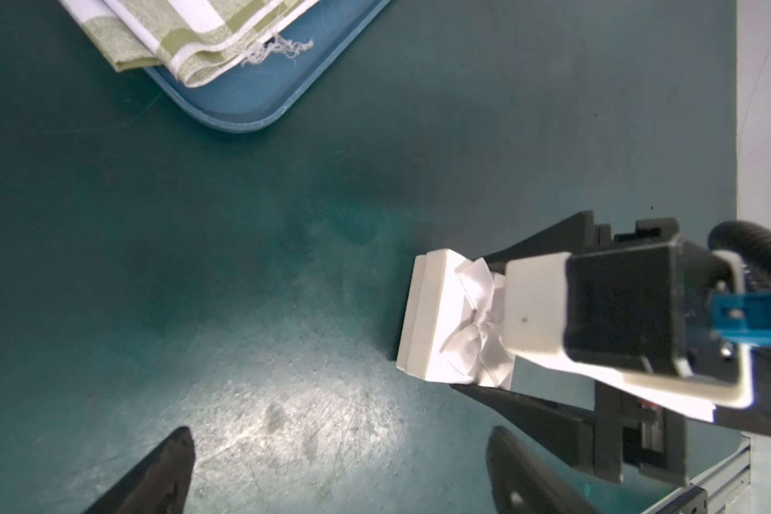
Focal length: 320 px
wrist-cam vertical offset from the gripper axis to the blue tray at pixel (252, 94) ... 9 cm up
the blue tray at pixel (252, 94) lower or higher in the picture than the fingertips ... higher
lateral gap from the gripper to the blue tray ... 5 cm to the left
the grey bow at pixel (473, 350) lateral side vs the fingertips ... right
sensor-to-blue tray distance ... 17 cm
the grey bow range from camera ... 19 cm
